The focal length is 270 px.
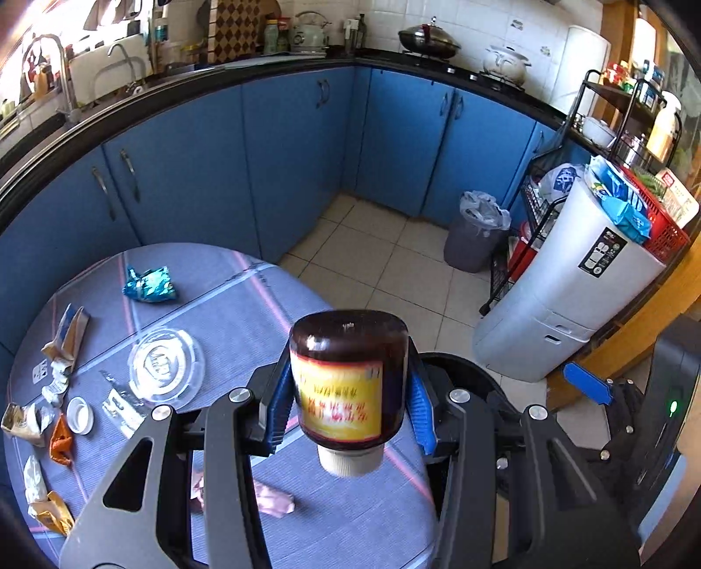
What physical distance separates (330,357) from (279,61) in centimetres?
82.8

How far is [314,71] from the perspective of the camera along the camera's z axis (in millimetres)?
696

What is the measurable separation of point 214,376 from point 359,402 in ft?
0.641

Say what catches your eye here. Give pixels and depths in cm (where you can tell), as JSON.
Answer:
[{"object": "brown bottle", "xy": [348, 376], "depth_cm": 7.8}, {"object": "sink tap", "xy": [69, 92]}]

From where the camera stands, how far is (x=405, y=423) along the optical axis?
0.210 metres

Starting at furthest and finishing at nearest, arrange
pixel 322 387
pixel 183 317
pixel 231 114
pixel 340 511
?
pixel 231 114
pixel 183 317
pixel 340 511
pixel 322 387

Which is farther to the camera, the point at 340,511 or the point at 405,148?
the point at 405,148

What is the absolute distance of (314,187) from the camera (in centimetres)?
110.3

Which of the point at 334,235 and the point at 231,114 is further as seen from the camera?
the point at 334,235

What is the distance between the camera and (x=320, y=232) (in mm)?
1271

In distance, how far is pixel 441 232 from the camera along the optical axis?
54.40 inches

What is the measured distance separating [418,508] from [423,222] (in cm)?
140.3

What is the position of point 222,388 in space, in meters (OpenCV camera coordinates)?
(-0.115, 0.096, 0.211)

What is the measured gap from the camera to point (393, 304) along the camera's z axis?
1.052 m

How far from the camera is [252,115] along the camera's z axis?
23.03 inches

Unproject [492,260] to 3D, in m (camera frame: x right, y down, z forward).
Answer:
(0.651, -0.098, 1.114)

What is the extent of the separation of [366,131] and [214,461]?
4.451ft

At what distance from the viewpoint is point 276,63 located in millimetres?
553
